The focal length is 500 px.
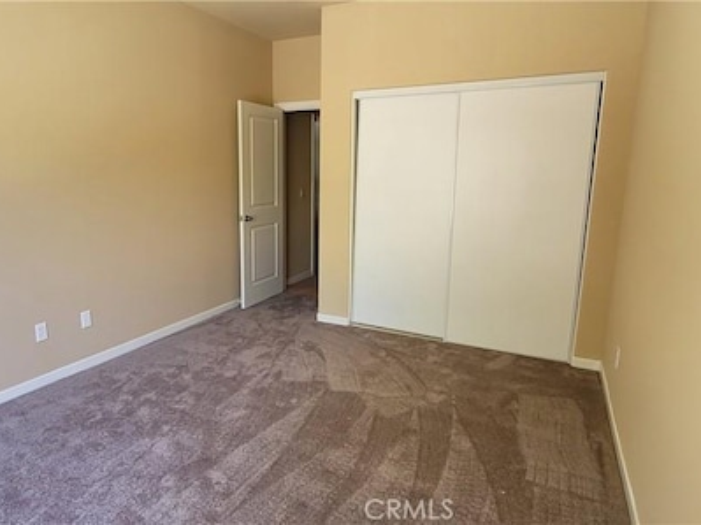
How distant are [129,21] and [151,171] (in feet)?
3.21

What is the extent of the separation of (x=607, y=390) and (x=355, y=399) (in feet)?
4.73

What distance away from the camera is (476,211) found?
11.7 ft

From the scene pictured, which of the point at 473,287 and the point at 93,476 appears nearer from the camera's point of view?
the point at 93,476

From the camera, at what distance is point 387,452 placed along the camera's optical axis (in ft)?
7.67

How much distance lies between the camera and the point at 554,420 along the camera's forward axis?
272 cm

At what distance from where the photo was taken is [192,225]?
13.0ft

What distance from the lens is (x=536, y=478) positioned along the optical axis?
2.20 meters

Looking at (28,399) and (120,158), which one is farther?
(120,158)

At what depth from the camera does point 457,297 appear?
376 centimetres

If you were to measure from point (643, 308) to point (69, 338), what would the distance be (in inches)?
123

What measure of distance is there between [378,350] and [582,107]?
2.03m

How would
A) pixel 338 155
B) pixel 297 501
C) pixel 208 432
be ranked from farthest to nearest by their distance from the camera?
pixel 338 155
pixel 208 432
pixel 297 501

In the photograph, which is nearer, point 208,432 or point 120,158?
point 208,432

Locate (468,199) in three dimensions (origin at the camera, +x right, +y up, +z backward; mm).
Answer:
(800, 440, -3582)

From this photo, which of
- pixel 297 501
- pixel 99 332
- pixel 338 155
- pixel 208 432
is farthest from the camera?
pixel 338 155

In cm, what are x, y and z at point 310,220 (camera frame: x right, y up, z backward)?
(-50, 50, -588)

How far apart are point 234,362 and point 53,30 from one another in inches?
89.4

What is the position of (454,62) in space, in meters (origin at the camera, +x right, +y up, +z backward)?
(0.68, 1.35, -3.47)

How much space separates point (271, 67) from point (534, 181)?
269cm

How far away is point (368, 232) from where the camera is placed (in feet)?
13.0

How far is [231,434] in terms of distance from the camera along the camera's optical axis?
7.90 feet

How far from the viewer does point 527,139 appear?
336 centimetres
